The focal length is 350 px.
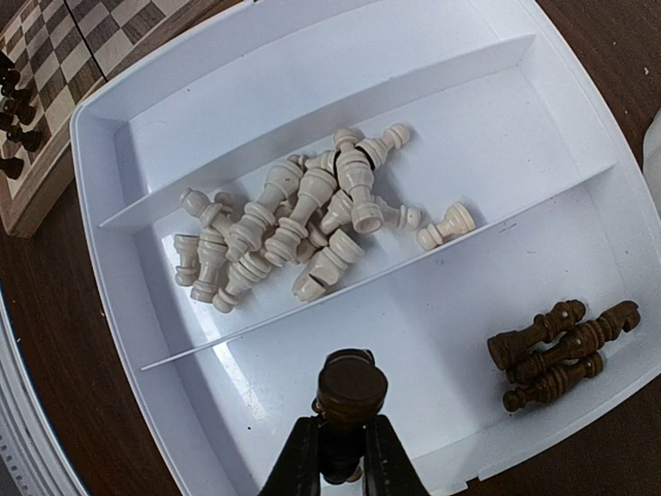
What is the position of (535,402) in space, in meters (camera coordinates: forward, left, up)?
(0.154, -0.107, -0.084)

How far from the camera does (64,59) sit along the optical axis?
0.636 ft

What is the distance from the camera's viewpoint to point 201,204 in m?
0.16

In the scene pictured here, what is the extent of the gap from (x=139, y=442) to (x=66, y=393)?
0.07m

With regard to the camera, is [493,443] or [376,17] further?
[376,17]

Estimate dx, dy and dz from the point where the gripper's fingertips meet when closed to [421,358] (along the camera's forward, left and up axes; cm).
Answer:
(7.3, -4.1, -0.2)

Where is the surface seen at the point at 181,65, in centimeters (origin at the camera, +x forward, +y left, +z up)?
(17.8, 9.3, 10.8)

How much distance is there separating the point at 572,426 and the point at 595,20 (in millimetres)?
270

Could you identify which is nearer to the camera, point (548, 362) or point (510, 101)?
point (548, 362)

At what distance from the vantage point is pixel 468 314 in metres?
0.17

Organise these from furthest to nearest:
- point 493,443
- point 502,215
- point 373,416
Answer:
point 502,215 > point 493,443 > point 373,416

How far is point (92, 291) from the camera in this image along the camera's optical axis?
19.6cm

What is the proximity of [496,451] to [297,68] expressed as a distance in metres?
0.23

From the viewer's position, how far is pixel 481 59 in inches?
6.14

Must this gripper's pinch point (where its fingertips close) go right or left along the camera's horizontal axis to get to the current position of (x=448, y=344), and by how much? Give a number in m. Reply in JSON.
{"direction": "right", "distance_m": 0.055}

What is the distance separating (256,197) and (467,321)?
12.6 cm

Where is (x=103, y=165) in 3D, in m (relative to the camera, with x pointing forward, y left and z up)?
(0.183, 0.145, 0.050)

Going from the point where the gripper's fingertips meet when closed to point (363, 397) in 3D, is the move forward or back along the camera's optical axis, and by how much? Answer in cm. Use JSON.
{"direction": "back", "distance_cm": 1.8}

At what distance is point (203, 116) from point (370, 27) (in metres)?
0.12

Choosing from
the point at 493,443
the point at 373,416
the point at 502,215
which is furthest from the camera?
the point at 502,215

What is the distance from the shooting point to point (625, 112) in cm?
16.5

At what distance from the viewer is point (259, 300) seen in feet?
0.58

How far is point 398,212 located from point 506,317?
0.08m

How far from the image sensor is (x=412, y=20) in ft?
0.60

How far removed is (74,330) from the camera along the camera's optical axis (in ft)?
0.64

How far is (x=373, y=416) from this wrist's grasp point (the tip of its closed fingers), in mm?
19

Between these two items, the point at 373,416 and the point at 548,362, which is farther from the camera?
the point at 548,362
